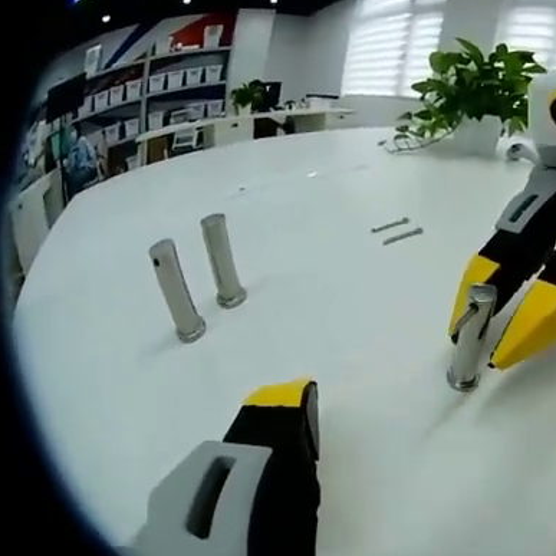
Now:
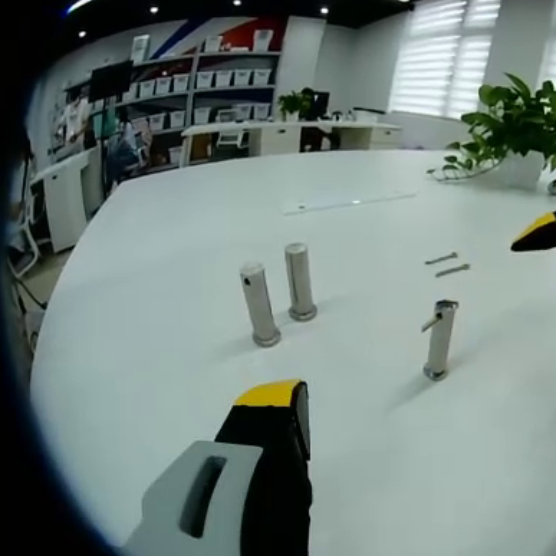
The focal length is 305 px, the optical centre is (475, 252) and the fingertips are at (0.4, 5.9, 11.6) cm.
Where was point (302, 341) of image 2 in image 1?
[228, 331]
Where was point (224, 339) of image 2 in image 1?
[151, 338]
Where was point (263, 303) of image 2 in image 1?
[177, 288]
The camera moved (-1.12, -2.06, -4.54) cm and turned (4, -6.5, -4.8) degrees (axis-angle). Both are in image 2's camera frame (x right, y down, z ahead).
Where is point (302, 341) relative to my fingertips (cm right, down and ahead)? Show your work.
In image 1: (228, 331)
Lens distortion: too large to triangulate
Depth by eye ≈ 20.7 cm
Right of the camera ≈ -13.8 cm
Down from the camera ≈ 7.0 cm
Offset = (right, down, depth) - fingertips = (-13.8, 7.0, 20.7) - (0.4, 5.9, 11.6) = (-14.2, 1.1, 9.1) cm
Between the fingers? no
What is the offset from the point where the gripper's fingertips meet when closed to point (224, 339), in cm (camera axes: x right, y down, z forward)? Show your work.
In image 1: (151, 338)
Lens distortion: too large to triangulate
Depth by eye ≈ 17.6 cm
Right of the camera ≈ -20.3 cm
Down from the camera ≈ 7.0 cm
Offset = (right, down, depth) - fingertips = (-20.3, 7.0, 17.6) - (0.4, 5.9, 11.6) = (-20.7, 1.1, 6.0) cm
Between the fingers? no
